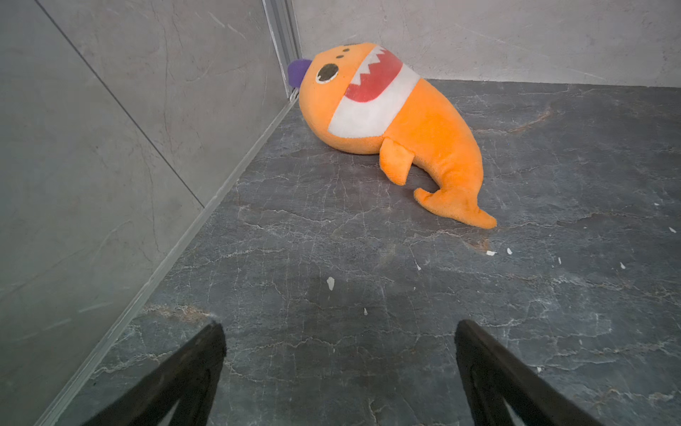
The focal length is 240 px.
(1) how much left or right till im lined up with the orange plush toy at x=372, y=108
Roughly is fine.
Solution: From here, 3 cm to the right.
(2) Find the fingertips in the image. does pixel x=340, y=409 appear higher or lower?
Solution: Pixel x=340, y=409 is lower in the image.
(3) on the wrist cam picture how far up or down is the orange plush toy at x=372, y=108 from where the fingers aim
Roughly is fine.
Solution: Jog 6 cm up.
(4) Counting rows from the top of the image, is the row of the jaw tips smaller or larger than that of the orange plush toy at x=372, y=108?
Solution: The row number is larger for the jaw tips.
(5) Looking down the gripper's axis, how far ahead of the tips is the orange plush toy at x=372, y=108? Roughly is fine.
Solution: Still 17 cm.
